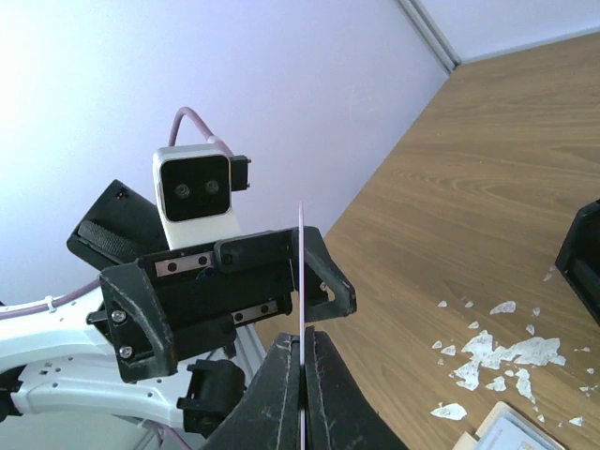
Along the camera's viewing axis, pixel (131, 430) is 80.3 centimeters out.
Pixel (452, 413) is at a depth of 35.6 centimeters.
distance from pixel (574, 94) to pixel (449, 295) is roughly 32.7 centimeters
The distance between the lens and pixel (163, 153) is 21.2 centimeters.
The distance between the lens and pixel (574, 94) is 49.0 centimeters.
Relative to the camera, pixel (272, 361) sits at a depth of 7.5 centimeters.
Pixel (449, 295) appears at a camera distance of 44.4 centimeters.
From the look of it, pixel (472, 107) is 65.0 centimeters from the camera.
